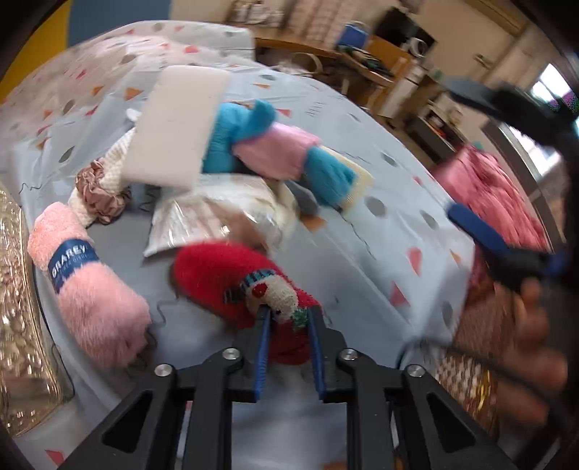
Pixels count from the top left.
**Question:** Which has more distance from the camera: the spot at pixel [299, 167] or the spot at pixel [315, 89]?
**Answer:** The spot at pixel [315, 89].

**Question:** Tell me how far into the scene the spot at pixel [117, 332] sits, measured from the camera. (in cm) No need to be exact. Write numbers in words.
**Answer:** Nine centimetres.

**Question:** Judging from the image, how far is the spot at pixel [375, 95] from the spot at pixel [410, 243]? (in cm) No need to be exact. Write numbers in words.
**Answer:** One hundred eighty centimetres.

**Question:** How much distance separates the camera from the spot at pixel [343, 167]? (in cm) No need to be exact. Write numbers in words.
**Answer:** Sixteen centimetres.

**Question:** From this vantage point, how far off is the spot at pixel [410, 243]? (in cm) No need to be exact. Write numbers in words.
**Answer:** Twenty-four centimetres.

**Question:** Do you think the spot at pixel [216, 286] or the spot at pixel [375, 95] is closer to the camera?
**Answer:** The spot at pixel [216, 286].

